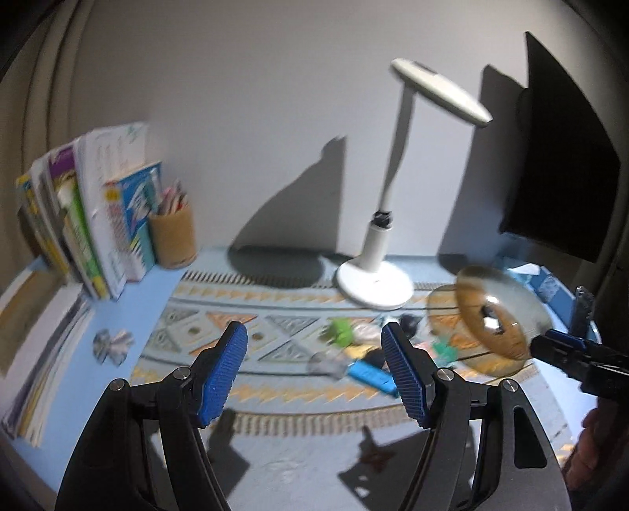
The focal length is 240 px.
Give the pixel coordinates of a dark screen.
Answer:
(562, 157)

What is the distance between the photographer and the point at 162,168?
40.7cm

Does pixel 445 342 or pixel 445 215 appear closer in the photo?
pixel 445 342

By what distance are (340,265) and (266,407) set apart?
342mm

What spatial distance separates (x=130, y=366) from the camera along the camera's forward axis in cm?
24.3

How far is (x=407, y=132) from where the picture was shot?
0.342m

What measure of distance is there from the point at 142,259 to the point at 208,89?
353 mm

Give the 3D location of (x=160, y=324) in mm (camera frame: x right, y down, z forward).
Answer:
(-240, 98, 321)

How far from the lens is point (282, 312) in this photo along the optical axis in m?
0.388

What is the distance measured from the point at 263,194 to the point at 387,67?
361 millimetres

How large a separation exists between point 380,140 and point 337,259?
0.890 feet

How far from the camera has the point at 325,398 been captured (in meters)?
0.266

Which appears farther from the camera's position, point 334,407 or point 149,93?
point 149,93

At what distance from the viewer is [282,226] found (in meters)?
0.506

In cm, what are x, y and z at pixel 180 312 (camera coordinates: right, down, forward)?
(-21.7, 8.2, 35.2)

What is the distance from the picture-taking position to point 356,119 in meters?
0.392

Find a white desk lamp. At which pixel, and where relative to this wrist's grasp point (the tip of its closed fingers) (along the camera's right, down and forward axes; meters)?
(374, 283), offset (0.120, 0.006, 0.325)

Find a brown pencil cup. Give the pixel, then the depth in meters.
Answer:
(173, 236), 0.412 meters

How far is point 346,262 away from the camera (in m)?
0.506

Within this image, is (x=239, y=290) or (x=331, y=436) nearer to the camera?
(x=331, y=436)
